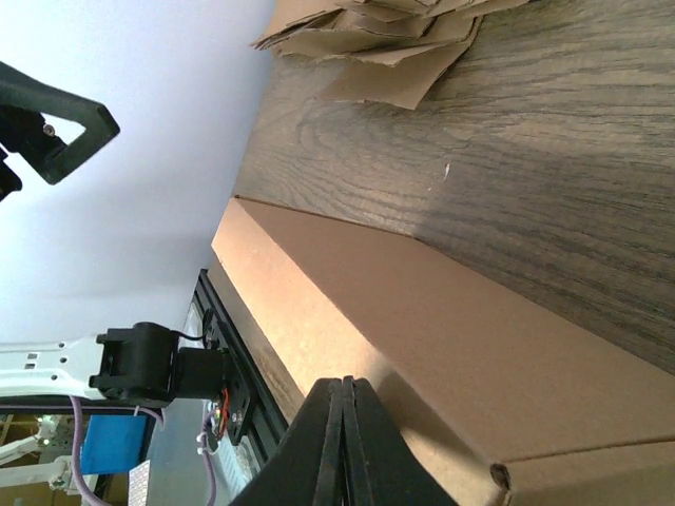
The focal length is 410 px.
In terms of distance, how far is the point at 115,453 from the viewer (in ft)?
2.927

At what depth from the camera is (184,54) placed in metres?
0.680

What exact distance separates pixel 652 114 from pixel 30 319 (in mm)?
851

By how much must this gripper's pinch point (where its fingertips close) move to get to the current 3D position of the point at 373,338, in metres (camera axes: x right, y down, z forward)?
(0.008, -0.013, 0.007)

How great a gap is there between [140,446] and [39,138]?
913mm

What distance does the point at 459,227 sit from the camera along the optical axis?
26.1 centimetres

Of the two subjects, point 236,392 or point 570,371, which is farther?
point 236,392

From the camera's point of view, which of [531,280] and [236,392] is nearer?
[531,280]

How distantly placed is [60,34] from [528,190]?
0.698 meters

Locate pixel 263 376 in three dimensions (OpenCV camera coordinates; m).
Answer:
(-0.081, 0.138, 0.459)

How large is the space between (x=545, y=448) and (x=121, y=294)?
79.7 cm

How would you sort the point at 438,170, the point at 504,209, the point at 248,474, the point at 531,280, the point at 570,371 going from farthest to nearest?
the point at 248,474 > the point at 438,170 > the point at 504,209 > the point at 531,280 > the point at 570,371

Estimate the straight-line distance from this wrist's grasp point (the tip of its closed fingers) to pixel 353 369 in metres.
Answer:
0.011

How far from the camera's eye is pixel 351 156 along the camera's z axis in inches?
15.54

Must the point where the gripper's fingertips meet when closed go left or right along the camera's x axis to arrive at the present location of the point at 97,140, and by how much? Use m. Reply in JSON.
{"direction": "left", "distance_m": 0.115}

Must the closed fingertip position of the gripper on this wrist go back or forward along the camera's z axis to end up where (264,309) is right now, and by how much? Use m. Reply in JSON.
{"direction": "forward", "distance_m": 0.060}

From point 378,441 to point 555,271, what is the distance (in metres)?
0.173

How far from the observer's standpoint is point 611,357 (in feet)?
0.500

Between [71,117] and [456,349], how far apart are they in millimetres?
192

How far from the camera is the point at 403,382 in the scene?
0.088 metres

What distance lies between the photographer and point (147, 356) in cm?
45.4

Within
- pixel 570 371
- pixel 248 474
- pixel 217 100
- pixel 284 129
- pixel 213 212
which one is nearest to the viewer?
pixel 570 371

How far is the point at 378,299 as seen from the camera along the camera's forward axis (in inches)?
5.21

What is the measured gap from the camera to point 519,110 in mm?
240

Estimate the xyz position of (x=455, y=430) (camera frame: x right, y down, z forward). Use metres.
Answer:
(0.022, 0.033, 0.076)

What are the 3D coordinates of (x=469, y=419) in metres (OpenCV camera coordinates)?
(0.026, 0.032, 0.079)

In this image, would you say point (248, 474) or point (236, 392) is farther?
point (236, 392)
